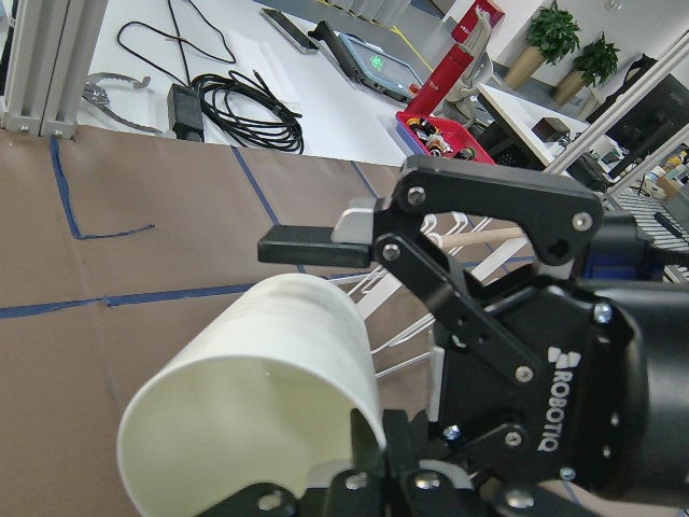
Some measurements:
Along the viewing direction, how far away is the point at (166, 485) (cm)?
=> 16.5 centimeters
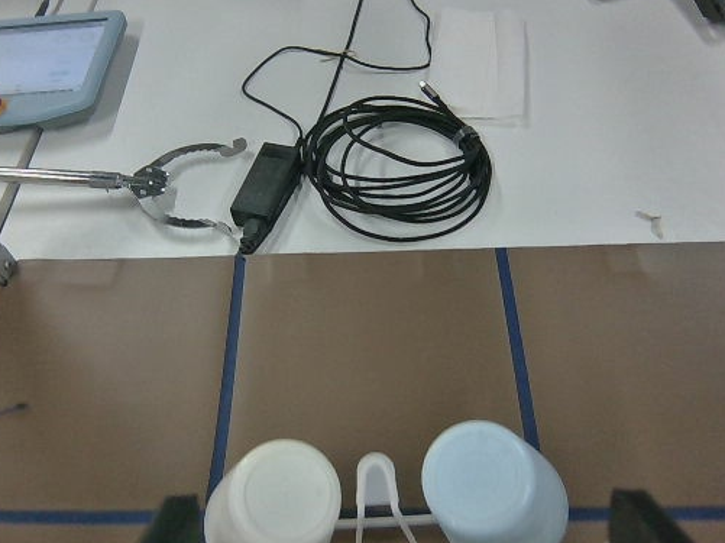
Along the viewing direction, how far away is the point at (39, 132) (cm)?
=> 82.3 centimeters
